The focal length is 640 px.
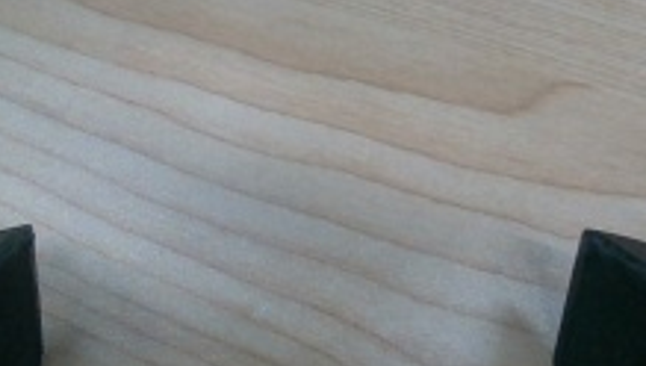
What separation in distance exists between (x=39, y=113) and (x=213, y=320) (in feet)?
0.179

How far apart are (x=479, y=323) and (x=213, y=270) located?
0.045 metres

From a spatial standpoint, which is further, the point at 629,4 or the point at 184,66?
the point at 629,4

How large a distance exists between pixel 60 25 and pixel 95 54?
1.2 cm

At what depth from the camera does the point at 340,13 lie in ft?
0.463

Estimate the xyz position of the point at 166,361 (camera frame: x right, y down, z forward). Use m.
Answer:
(-0.025, 0.029, 0.099)

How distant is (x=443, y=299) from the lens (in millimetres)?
110

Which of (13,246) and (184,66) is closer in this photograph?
(13,246)

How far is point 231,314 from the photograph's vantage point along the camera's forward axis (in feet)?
0.341

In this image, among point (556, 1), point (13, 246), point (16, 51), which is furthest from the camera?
point (556, 1)

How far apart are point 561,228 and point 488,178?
15mm

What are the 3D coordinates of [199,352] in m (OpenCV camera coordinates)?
(-0.020, 0.027, 0.100)

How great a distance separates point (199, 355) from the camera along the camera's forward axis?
10.0 centimetres

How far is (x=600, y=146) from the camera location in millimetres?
130

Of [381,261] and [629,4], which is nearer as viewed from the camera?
[381,261]

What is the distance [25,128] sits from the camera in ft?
0.387

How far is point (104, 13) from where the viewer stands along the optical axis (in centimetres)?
13.5

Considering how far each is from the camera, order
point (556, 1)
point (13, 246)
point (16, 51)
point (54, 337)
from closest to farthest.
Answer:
point (13, 246) → point (54, 337) → point (16, 51) → point (556, 1)

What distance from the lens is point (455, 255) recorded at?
114mm

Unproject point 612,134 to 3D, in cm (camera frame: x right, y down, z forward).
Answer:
(5.4, -0.9, 13.2)

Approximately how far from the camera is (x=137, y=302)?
0.339 feet

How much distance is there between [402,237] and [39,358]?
0.064 metres

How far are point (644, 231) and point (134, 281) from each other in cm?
9.0
